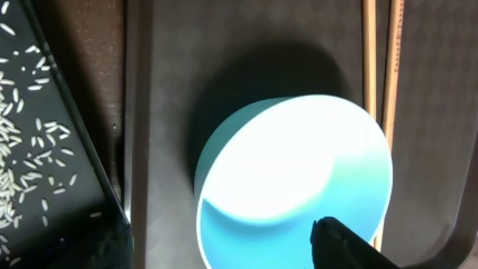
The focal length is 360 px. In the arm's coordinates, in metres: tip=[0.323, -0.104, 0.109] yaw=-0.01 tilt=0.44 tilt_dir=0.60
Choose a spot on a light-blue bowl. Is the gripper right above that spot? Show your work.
Light-blue bowl: pixel (295, 163)
Where the gripper would land: (144, 127)
Gap right in the picture ≈ 0.097 m
Gap up in the picture ≈ -0.032 m
Picture right, in the arm's axes = (cos(yaw), sin(yaw)) = (cos(-0.01), sin(-0.01)) = (1.000, -0.010)
Picture up, in the arm's axes = (-sin(yaw), cos(yaw)) = (0.010, 1.000)
Move = gap right × picture right + gap up × picture up = 0.097 × (1.000, -0.010) + (-0.032) × (0.010, 1.000) = (0.097, -0.033) m
Goal = tip + move = (0.323, -0.104) + (0.097, -0.033) = (0.420, -0.137) m
Distance to move = √(0.097² + (-0.033)²) = 0.102 m
Lined up (within 0.02 m)? 0.102 ≥ 0.02, so no
